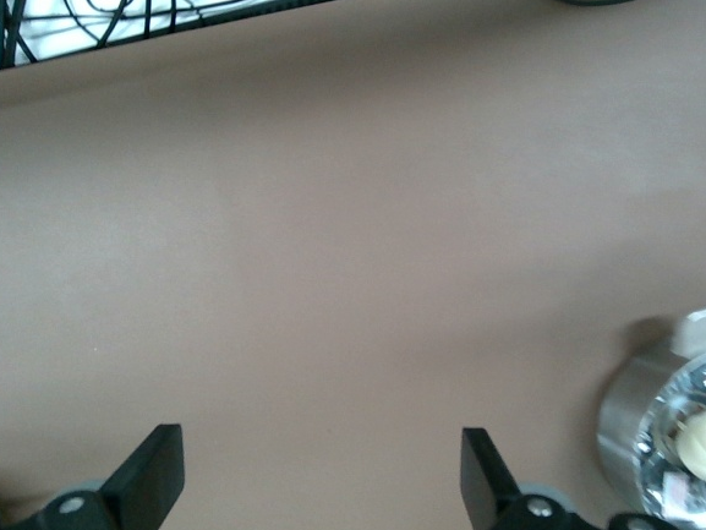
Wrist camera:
[request] Let me know the depth of pixel (133,244).
A. 59.2in
B. 21.2in
C. 35.4in
D. 12.7in
[reply] B
[request] In this picture, how far from the camera is pixel (215,520)?
A. 21.8in
B. 11.6in
[reply] A
[request] How far is pixel (184,108) from where the picture was taken?
A. 8.3in
B. 13.2in
C. 21.0in
[reply] C
